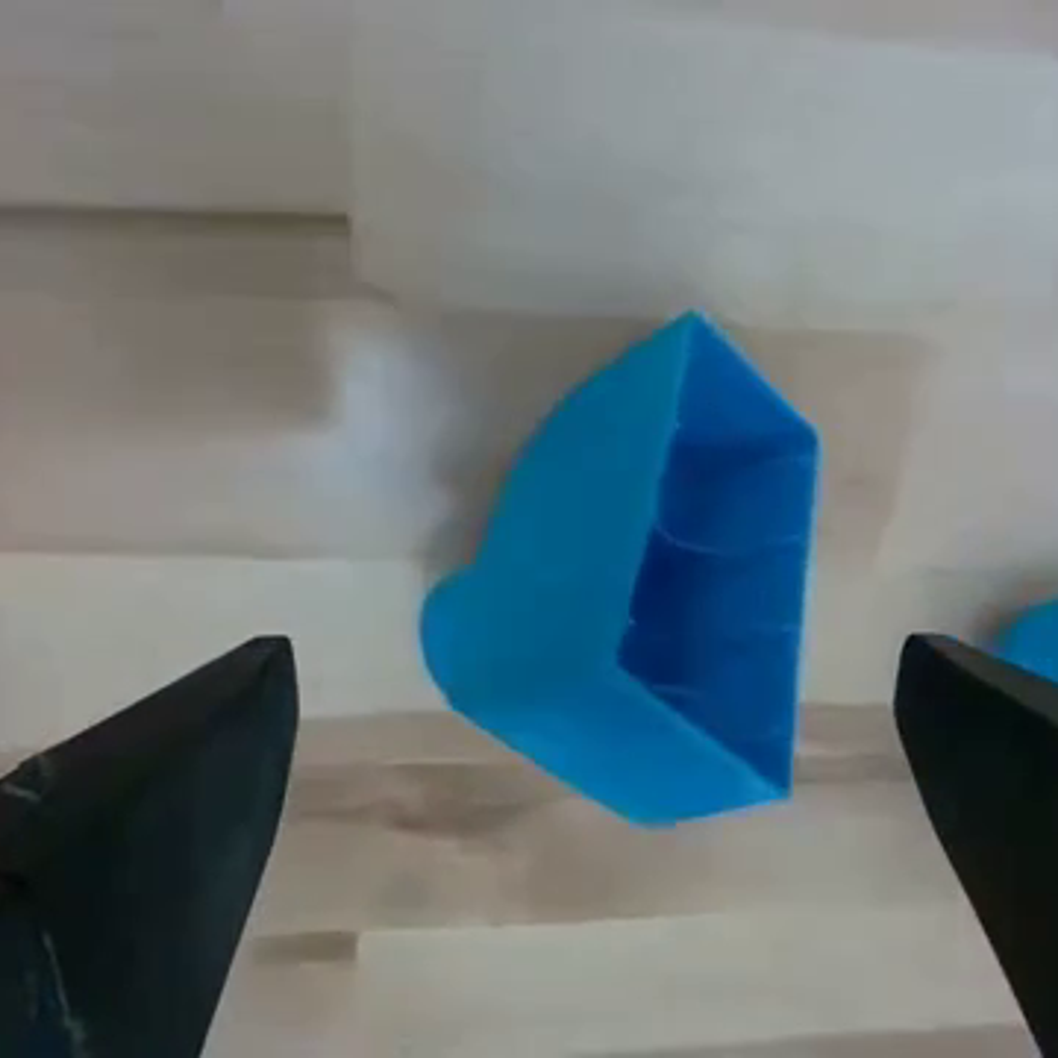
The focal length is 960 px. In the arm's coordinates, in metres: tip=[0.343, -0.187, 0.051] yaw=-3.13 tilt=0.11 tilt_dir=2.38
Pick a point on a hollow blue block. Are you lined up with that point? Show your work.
Hollow blue block: at (609, 630)
Going straight down, the gripper lands at: (612, 643)
Offset right in the picture ~ 0.000 m
Offset up in the picture ~ 0.002 m
Picture right, in the arm's axes = (cos(yaw), sin(yaw)) = (cos(-3.13), sin(-3.13)) = (-1.000, -0.012)
Picture up, in the arm's axes = (-sin(yaw), cos(yaw)) = (0.012, -1.000)
Move = offset right * picture right + offset up * picture up = 0.000 * (-1.000, -0.012) + 0.002 * (0.012, -1.000) = (0.000, -0.002) m
Goal = tip + move = (0.343, -0.187) + (0.000, -0.002) = (0.343, -0.189) m
Length of the move = sqrt(0.000**2 + (-0.002)**2) = 0.002 m
Lined up (within 0.02 m)? 0.002 < 0.02, so yes
